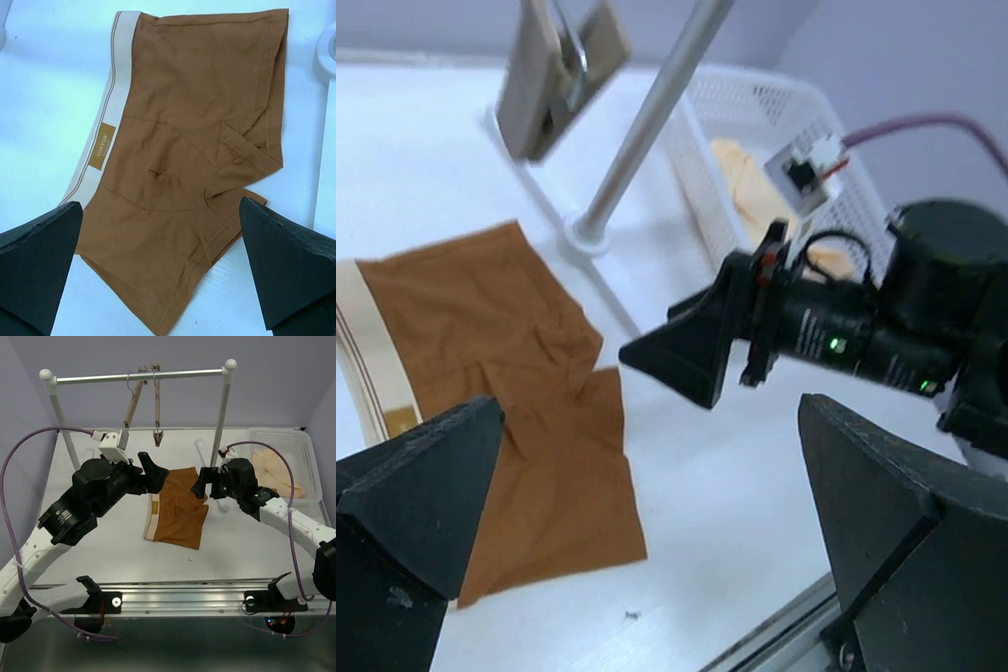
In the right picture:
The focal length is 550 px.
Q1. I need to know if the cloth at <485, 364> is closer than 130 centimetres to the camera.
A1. Yes

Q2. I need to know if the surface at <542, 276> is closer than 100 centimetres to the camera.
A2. Yes

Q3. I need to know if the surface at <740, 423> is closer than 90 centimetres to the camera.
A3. Yes

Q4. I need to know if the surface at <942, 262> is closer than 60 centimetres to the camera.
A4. Yes

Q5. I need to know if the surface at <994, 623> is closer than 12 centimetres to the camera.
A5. Yes

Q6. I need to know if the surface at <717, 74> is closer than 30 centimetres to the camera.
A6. No

